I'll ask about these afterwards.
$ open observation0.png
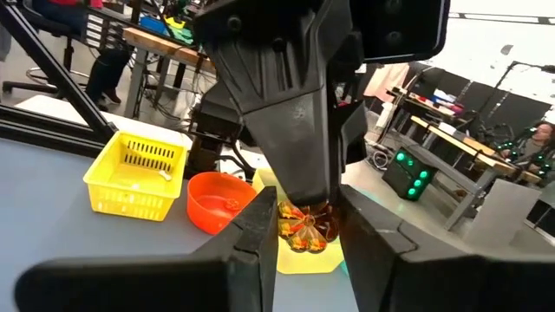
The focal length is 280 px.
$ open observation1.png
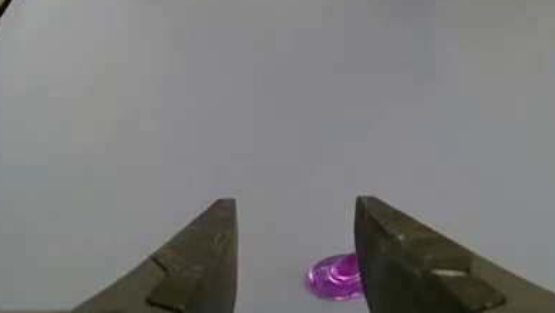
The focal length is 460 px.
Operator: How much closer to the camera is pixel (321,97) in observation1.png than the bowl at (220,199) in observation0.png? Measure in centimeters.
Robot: 29.3
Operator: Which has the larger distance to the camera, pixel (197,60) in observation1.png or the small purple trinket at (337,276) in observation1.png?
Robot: pixel (197,60) in observation1.png
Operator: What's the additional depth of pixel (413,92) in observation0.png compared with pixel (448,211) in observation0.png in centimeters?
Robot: 52.5
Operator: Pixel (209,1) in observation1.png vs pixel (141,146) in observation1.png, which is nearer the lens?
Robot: pixel (141,146) in observation1.png
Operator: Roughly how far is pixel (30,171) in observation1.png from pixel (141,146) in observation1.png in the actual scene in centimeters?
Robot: 4.2
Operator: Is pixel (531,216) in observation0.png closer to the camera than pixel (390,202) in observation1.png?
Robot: No
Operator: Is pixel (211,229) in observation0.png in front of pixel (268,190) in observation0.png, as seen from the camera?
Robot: No
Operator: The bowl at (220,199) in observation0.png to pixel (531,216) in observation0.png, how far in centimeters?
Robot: 423.4
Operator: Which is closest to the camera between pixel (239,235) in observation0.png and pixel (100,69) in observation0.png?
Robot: pixel (239,235) in observation0.png
